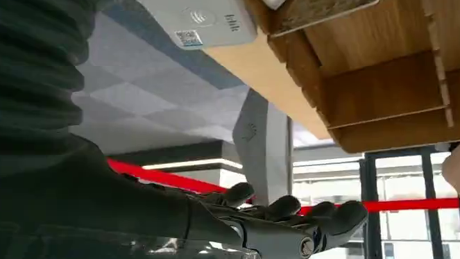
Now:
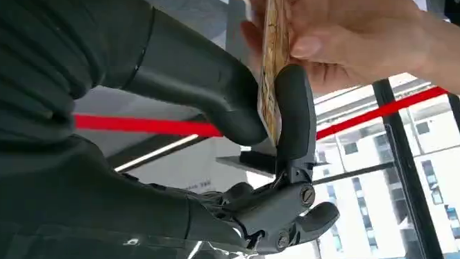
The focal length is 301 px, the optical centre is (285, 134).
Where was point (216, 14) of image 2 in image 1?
hidden
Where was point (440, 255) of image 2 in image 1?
out of view
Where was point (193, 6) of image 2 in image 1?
hidden
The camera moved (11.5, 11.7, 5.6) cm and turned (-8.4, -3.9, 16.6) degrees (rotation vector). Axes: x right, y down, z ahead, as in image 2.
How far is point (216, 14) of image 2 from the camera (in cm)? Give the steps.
Same point in image 1: hidden, so can't triangulate
Depth ≈ 177.8 cm
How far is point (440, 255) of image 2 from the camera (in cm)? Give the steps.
Same point in image 1: out of view, so can't triangulate
Depth ≈ 264.0 cm
